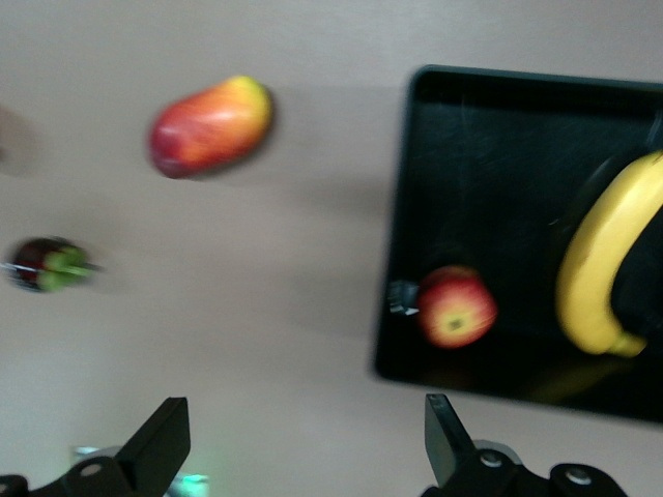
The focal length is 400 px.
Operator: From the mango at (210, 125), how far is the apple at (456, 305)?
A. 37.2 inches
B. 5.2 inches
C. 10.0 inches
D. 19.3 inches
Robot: C
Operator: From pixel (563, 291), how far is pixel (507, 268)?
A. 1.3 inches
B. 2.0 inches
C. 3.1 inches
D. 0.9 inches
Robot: B
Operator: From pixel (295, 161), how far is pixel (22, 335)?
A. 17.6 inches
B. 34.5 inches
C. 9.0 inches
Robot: A
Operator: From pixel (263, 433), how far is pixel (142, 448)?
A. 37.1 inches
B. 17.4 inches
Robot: B
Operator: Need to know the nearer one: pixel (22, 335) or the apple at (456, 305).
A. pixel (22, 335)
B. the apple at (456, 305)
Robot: B
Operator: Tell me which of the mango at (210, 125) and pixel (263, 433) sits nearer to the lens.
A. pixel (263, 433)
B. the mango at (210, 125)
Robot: B
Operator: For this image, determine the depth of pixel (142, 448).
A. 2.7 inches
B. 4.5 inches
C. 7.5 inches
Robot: B
